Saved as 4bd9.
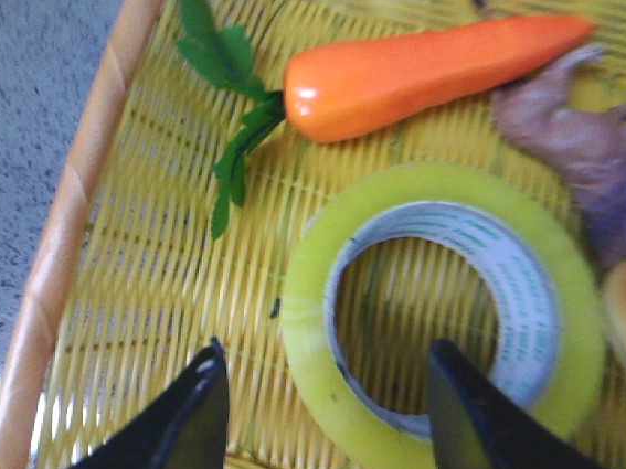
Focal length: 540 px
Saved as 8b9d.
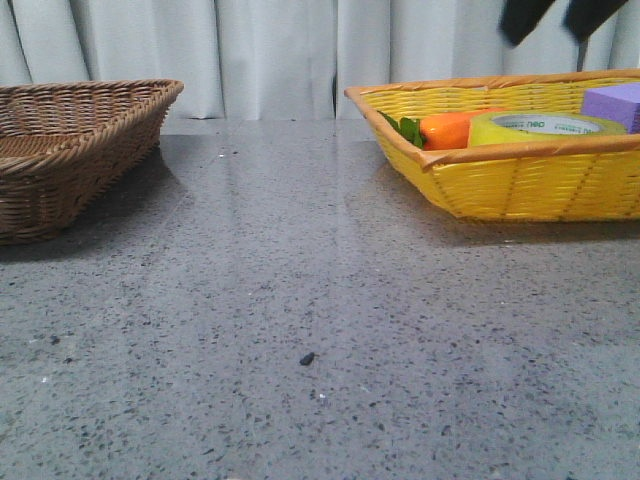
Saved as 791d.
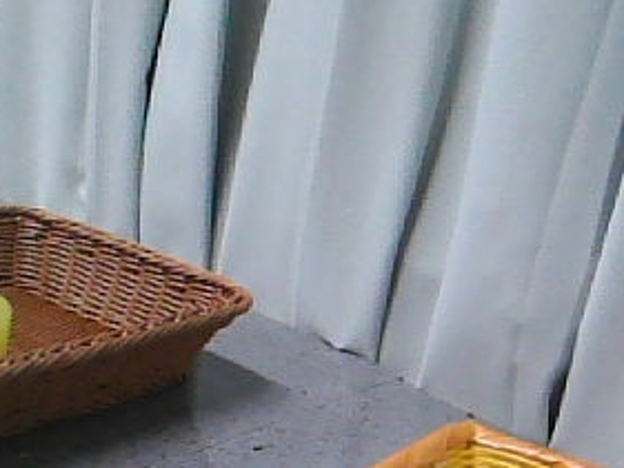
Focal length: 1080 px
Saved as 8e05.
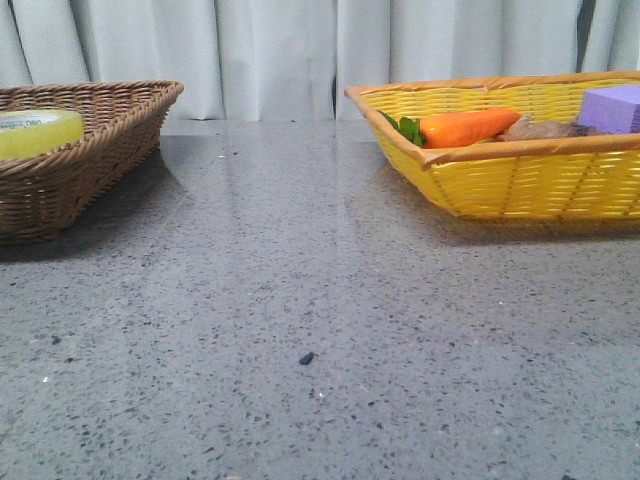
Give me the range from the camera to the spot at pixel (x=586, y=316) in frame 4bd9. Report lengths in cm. Its depth is about 19.2 cm.
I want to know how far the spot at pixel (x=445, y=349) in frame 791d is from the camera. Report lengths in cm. The depth is 79.4 cm.
